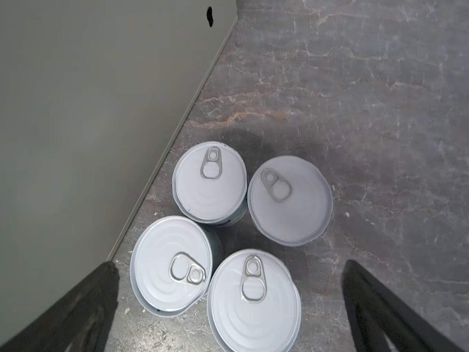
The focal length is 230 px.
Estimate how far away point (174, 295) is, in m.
0.193
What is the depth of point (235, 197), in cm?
21.4
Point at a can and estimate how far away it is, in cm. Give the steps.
Position in the image: (254, 298)
Edge pixels: (207, 304), (301, 304)
Size in pixels = 301 - 207 = 94 px
Physical size ~ 7.4 cm
Depth = focal length * physical size / size in pixels = 230 * 7.4 / 94 = 18.1 cm
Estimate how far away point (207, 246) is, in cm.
20.2
